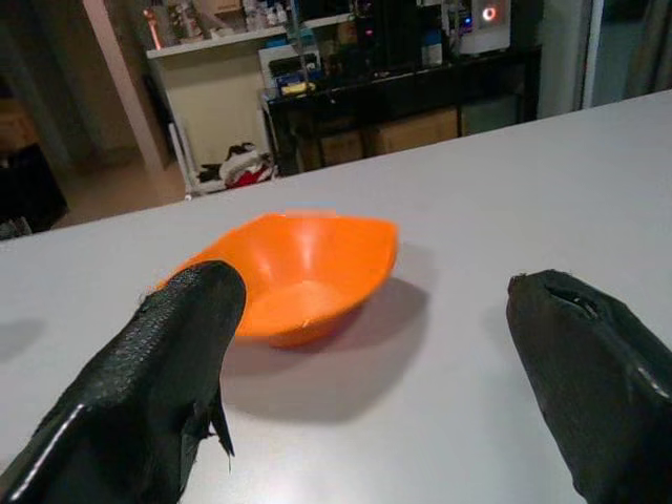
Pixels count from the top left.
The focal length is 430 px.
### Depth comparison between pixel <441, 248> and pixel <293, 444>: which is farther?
pixel <441, 248>

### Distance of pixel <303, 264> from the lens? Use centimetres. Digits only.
39.7

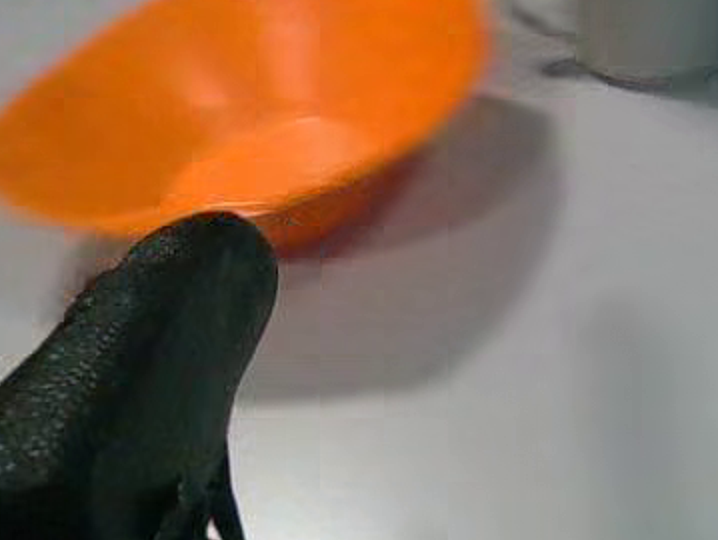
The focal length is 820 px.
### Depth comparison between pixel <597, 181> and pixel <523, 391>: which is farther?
pixel <597, 181>

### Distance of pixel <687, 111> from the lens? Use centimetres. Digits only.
30.3

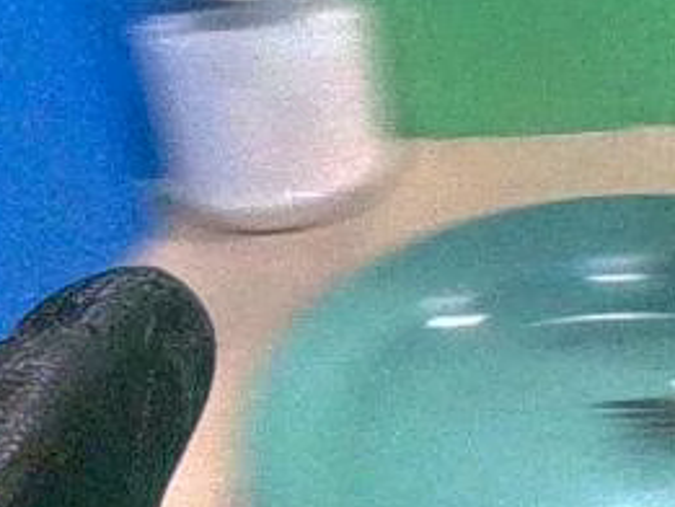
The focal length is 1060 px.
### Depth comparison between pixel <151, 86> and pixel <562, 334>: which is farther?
pixel <151, 86>

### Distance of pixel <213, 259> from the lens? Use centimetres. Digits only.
47.5

